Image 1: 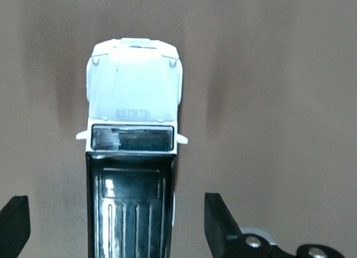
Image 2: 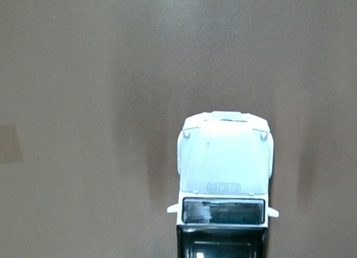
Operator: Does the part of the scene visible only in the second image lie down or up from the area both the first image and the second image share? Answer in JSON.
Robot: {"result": "up"}
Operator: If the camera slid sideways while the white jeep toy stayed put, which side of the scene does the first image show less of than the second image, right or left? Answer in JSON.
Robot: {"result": "left"}
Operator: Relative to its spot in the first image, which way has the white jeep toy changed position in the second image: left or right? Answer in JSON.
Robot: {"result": "right"}
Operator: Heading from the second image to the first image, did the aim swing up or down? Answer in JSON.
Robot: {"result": "down"}
